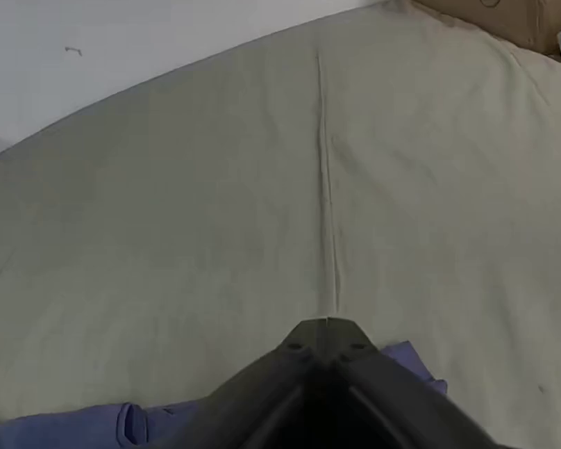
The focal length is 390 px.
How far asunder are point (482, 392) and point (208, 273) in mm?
260

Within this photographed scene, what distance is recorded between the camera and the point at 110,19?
882mm

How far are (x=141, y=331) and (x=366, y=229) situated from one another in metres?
0.228

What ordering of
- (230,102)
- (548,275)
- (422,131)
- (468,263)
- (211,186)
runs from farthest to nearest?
(230,102) > (211,186) > (422,131) > (468,263) > (548,275)

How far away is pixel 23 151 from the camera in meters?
0.914

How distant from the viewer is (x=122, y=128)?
75.6 cm

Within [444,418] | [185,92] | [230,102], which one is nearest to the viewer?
[444,418]

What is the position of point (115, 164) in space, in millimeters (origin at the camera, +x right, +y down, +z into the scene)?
(-283, -94, 634)

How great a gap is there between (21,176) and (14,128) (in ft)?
1.241

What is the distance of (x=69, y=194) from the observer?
2.002ft

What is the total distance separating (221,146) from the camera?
558 millimetres

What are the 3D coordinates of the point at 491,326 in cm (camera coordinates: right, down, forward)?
(14.5, 7.7, 24.8)

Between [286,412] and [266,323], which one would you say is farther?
[266,323]

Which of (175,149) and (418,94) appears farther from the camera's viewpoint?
(175,149)

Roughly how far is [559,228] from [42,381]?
49.7 cm

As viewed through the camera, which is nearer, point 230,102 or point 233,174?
point 233,174

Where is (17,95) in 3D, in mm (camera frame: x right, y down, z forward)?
(-784, -339, 959)

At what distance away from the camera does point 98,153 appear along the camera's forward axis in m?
0.699

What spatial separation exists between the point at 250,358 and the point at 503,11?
67.2 centimetres

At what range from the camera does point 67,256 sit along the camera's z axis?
0.477 meters

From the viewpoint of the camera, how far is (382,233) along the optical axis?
34.6 cm

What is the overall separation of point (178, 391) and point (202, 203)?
235mm

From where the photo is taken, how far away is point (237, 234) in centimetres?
40.6
